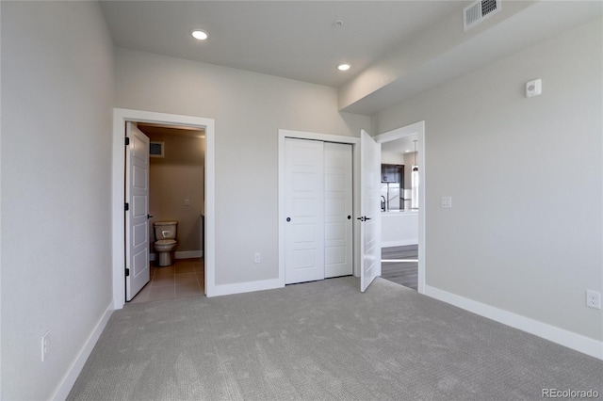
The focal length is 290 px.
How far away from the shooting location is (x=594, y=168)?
2078 mm

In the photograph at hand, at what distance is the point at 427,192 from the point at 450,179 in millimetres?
339

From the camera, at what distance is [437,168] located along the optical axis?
332 centimetres

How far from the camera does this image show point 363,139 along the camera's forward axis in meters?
3.52

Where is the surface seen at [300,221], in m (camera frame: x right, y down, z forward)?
(-0.02, 0.29, 3.90)

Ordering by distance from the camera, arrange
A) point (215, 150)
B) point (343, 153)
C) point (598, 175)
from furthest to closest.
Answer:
point (343, 153)
point (215, 150)
point (598, 175)

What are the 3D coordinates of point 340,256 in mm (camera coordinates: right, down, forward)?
(576, 826, 4203)

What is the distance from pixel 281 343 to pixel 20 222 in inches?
70.5

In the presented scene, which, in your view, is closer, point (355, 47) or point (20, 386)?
point (20, 386)

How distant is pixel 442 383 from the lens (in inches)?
68.7

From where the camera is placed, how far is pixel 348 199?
4.22 metres

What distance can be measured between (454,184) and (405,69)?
1336 millimetres

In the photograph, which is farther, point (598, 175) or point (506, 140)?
point (506, 140)

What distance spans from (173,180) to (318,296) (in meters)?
3.85

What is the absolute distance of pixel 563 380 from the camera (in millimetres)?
1774

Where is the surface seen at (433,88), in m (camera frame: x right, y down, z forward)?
(1.54, -1.30, 3.31)

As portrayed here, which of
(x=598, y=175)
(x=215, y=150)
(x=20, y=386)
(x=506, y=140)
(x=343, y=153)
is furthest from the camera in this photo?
(x=343, y=153)

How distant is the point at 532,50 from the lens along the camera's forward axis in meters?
2.42

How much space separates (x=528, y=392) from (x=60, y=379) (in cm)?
266

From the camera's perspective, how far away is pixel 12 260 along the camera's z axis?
115 cm

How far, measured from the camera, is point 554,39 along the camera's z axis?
2.28 meters

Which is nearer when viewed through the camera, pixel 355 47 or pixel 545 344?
pixel 545 344

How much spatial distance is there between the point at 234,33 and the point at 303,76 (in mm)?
1187
